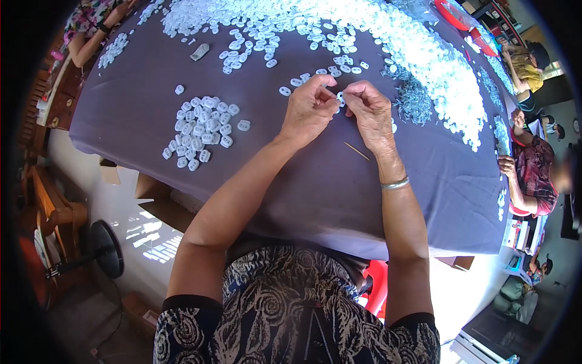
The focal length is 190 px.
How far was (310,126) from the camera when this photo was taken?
0.821 ft

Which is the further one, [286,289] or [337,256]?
[337,256]

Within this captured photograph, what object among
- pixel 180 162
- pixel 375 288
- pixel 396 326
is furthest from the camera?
pixel 375 288

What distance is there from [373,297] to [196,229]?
0.418 meters

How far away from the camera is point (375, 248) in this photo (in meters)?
0.368

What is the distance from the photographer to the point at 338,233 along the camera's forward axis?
0.338 m

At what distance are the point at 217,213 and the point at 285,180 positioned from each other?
0.122 m

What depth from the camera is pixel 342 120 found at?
0.318m

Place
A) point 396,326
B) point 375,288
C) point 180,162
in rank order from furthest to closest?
point 375,288 → point 180,162 → point 396,326

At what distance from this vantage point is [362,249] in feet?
1.249

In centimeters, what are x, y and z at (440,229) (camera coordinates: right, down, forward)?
(34.1, 10.7, 35.4)

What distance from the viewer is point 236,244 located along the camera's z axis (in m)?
0.397

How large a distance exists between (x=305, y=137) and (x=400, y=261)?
0.273 m

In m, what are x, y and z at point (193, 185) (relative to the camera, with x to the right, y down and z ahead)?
(-0.197, 0.000, 0.304)

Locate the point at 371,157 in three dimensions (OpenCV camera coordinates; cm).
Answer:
(13.2, -5.2, 32.9)

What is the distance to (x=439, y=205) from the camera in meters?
0.349

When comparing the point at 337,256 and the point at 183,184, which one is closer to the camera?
the point at 183,184

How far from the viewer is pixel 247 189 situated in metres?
0.256

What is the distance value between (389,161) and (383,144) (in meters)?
0.030

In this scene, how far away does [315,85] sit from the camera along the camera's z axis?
255 millimetres

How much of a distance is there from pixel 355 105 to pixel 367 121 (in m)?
0.031

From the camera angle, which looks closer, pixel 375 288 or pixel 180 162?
pixel 180 162

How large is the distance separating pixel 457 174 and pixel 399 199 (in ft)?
0.845
